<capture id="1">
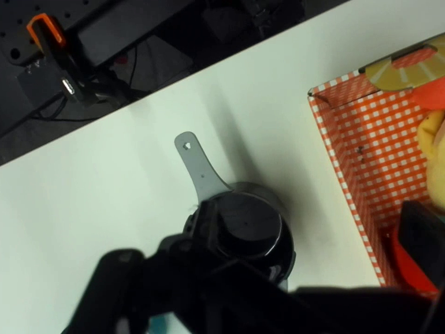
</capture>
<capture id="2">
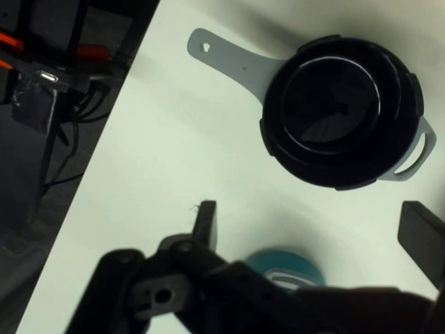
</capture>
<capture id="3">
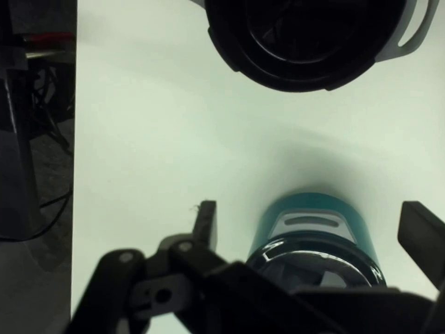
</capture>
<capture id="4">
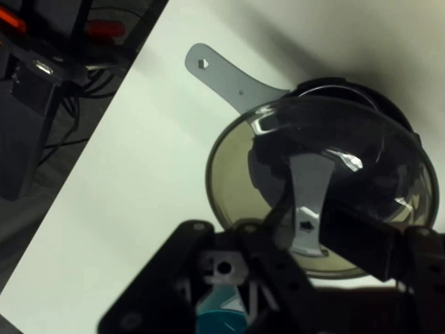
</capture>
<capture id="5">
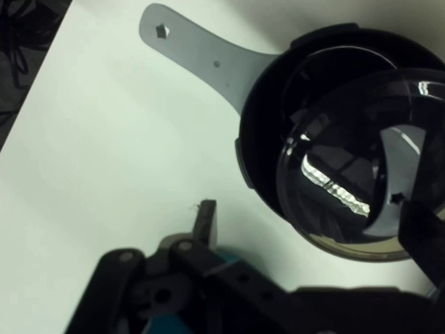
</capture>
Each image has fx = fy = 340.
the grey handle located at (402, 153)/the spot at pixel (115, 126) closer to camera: grey handle located at (402, 153)
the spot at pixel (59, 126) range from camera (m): 0.33
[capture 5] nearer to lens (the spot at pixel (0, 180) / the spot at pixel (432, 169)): spot at pixel (432, 169)
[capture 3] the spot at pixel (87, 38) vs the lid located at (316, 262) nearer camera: lid located at (316, 262)
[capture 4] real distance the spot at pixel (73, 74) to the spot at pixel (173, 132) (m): 0.11
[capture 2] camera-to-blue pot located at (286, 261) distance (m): 0.34
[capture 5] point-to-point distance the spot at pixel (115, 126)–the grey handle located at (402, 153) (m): 0.24
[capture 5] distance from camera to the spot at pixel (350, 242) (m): 0.17
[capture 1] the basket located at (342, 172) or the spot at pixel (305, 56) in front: basket located at (342, 172)
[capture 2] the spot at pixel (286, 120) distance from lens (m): 0.33
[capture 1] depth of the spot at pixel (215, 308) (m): 0.10
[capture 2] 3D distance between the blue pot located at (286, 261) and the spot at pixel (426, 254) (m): 0.22
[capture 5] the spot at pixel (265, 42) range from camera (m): 0.25
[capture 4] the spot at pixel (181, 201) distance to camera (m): 0.39
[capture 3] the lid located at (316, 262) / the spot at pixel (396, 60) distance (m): 0.17
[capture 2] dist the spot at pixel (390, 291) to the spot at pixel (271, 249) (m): 0.30
